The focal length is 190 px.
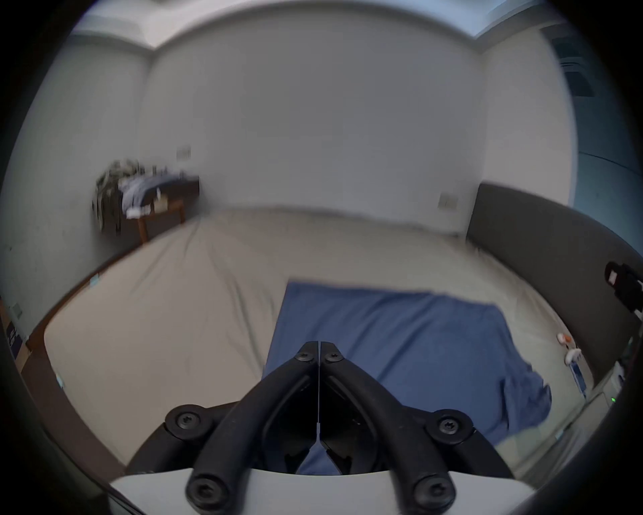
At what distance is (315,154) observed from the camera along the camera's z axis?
1186 millimetres

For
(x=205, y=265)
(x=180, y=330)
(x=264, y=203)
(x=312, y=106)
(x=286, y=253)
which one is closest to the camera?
(x=180, y=330)

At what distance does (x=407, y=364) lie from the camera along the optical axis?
32.2 centimetres

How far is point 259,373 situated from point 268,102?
1526 millimetres

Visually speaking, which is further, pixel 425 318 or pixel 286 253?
pixel 286 253

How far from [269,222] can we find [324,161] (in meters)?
0.586

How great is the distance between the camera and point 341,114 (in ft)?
3.431

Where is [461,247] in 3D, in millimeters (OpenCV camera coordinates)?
(888, -71, 1006)

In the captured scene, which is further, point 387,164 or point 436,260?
point 387,164

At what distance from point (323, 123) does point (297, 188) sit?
506 mm

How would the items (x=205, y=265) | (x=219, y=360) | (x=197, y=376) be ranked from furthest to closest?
1. (x=205, y=265)
2. (x=219, y=360)
3. (x=197, y=376)

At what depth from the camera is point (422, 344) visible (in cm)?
36.7

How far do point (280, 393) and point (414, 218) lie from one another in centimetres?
150.2

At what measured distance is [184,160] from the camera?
47.96 inches

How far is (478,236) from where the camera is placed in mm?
1134

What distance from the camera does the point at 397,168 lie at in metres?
1.180

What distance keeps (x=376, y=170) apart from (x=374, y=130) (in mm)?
284

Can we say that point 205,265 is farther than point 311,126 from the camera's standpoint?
No

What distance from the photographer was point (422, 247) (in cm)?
90.5

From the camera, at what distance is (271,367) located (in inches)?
11.68

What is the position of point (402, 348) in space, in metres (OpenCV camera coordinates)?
(0.175, 0.194, 0.361)

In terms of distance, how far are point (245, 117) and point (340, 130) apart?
0.705 m

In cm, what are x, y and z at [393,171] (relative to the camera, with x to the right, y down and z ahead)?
(50.2, -61.0, 119.2)
